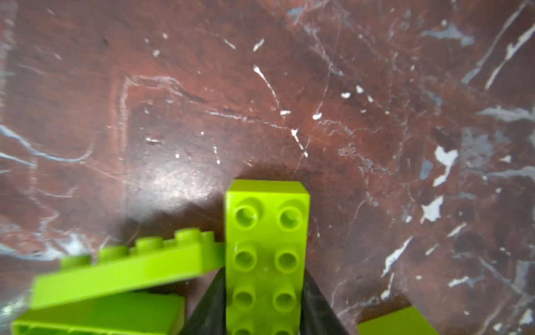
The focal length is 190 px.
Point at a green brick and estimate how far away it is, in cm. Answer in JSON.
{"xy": [132, 313], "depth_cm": 8.5}
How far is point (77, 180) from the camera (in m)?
0.091
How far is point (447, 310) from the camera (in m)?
0.101
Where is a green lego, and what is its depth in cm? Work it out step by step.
Pixel: (266, 207)
Edge pixels: (226, 257), (304, 259)
Size in the image = √((304 - 226)² + (259 - 257)²) = 78 px
Physical size ≈ 3.1 cm
Depth = focal length · physical size / size in the image = 190 · 3.1 / 78 = 7.6 cm
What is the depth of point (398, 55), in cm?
8.0
